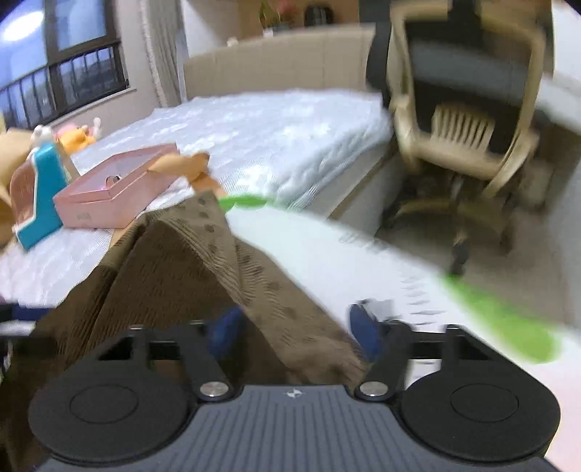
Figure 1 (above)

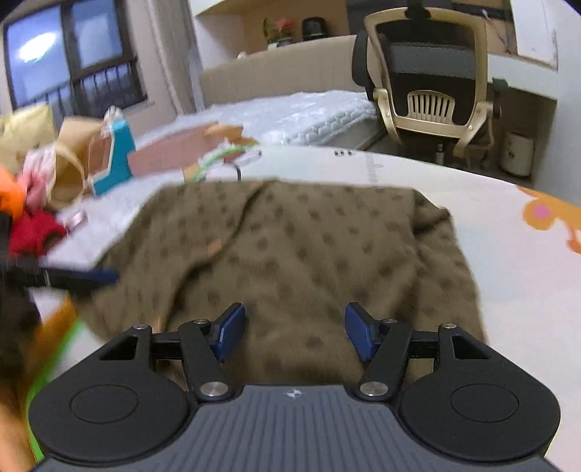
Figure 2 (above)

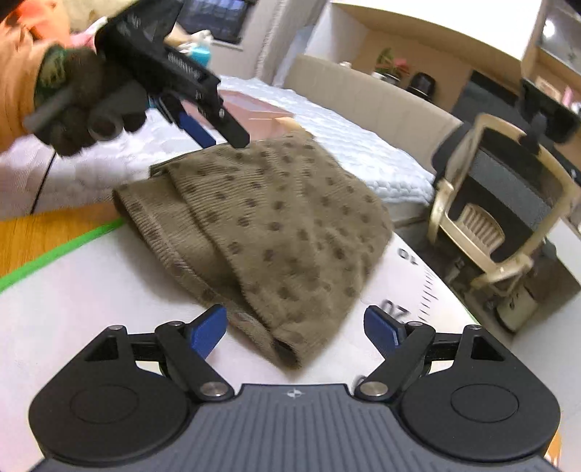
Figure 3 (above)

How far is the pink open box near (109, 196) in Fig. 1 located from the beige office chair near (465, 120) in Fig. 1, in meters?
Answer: approximately 0.887m
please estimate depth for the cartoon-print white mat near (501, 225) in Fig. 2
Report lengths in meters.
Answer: approximately 0.210m
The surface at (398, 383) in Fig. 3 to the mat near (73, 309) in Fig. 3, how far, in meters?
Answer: approximately 0.185m
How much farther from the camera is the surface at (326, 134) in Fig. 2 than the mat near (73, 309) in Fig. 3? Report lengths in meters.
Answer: 0.588m
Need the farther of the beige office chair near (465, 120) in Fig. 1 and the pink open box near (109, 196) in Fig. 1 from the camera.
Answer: the beige office chair
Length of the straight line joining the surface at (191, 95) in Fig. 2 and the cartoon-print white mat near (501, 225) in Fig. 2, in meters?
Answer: approximately 2.897m
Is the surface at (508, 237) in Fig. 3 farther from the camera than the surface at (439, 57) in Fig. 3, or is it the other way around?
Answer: the surface at (439, 57) in Fig. 3
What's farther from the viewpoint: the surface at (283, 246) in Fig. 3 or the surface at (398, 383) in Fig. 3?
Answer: the surface at (283, 246) in Fig. 3
